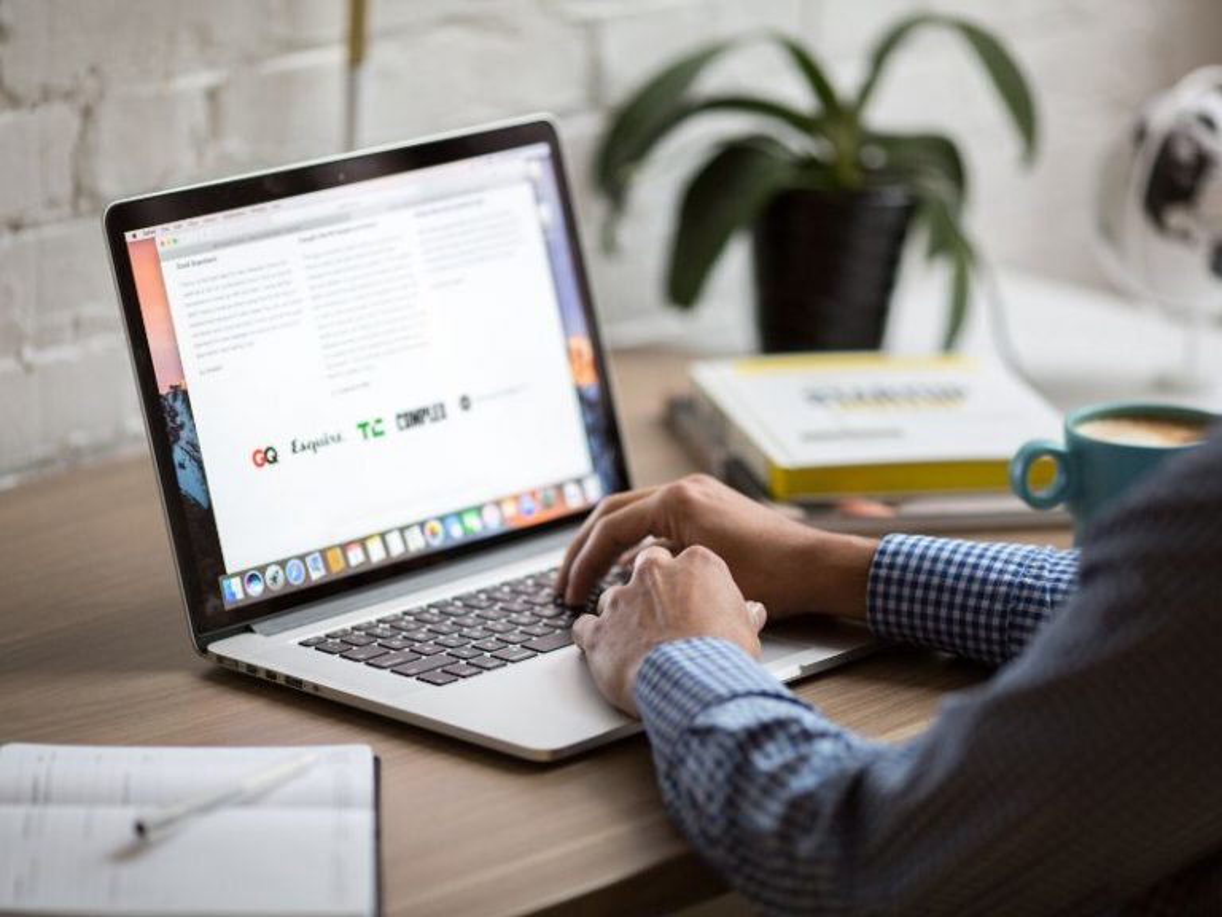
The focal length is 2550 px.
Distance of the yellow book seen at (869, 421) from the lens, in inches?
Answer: 69.2 in.
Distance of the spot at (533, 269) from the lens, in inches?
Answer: 64.4 in.
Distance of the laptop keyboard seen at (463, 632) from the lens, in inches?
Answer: 58.9 in.
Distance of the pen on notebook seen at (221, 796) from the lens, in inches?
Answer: 50.8 in.
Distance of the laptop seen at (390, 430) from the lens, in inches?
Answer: 61.6 in.
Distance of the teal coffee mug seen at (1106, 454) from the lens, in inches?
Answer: 61.5 in.
